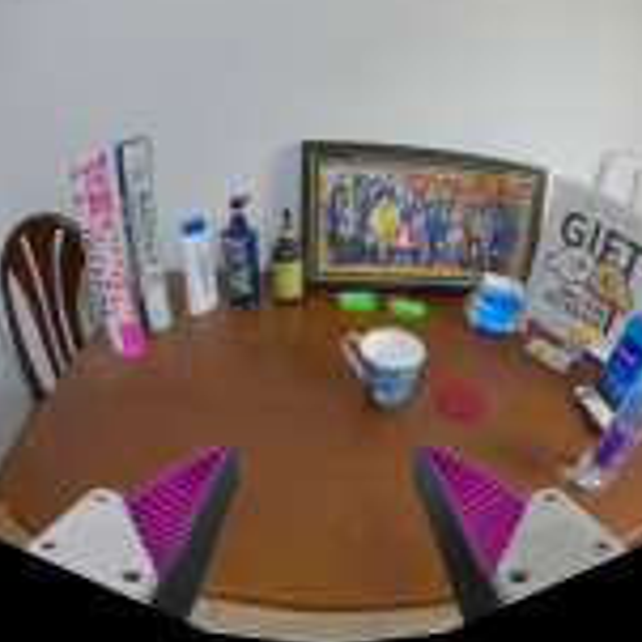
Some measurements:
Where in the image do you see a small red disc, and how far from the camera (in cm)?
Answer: x=461, y=393, 61 centimetres
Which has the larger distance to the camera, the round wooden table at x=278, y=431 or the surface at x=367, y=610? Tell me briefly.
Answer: The round wooden table at x=278, y=431 is the farther one.
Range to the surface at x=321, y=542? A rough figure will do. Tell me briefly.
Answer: The camera is 39 centimetres from the surface at x=321, y=542.
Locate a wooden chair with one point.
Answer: x=40, y=286
